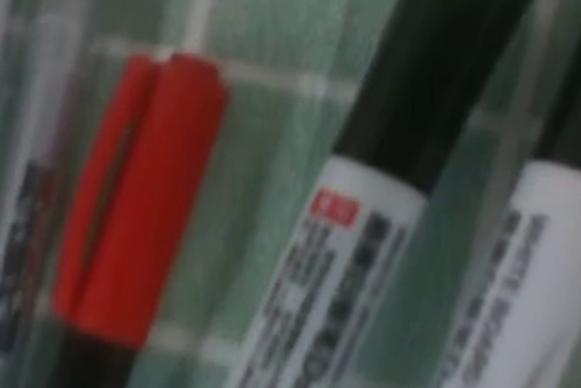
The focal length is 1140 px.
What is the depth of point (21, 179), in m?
0.179
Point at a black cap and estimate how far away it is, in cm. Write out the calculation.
Location: (462, 2)
Endpoints: (382, 36), (483, 84)
Apparent size = sqrt((483 - 382)**2 + (84 - 36)**2) = 112 px
Physical size ~ 1.5 cm
Distance = focal length * physical size / apparent size = 1140 * 1.5 / 112 = 15.3 cm
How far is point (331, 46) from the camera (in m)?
0.174
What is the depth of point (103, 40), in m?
0.183
